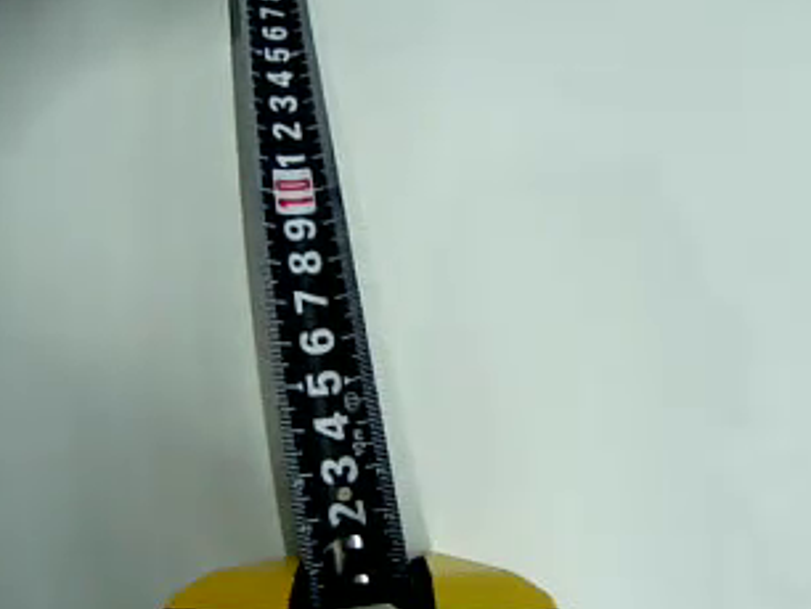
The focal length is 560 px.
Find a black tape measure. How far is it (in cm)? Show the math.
Position in the image: (319, 385)
Edge pixels: (255, 280), (351, 263)
Size in pixels = √((351 - 255)² + (280 - 263)²) = 97 px
Actual size ≈ 2.3 cm
Depth = focal length × actual size / size in pixels = 560 × 2.3 / 97 = 13.3 cm
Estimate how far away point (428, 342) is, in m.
0.141
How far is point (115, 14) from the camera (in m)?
0.181
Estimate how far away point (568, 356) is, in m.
0.139
